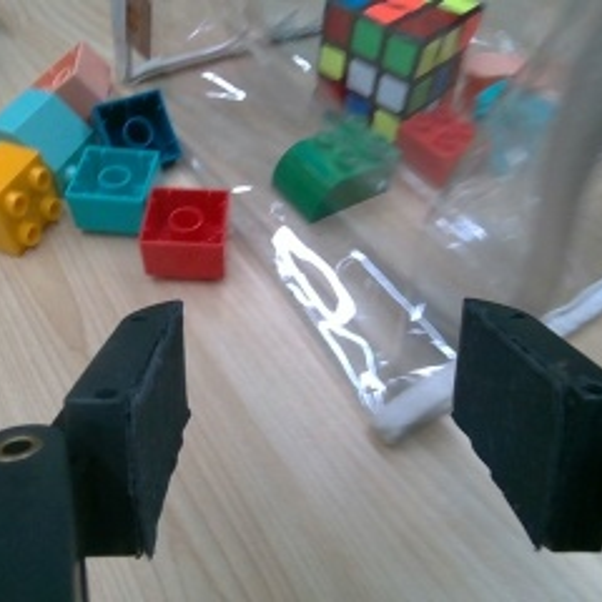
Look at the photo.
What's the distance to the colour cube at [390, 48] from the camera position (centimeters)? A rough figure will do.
24 centimeters.
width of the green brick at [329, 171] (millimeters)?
36 millimeters.
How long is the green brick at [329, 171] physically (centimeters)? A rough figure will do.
5 centimeters.
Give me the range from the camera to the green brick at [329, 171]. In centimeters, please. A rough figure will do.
24 centimeters.
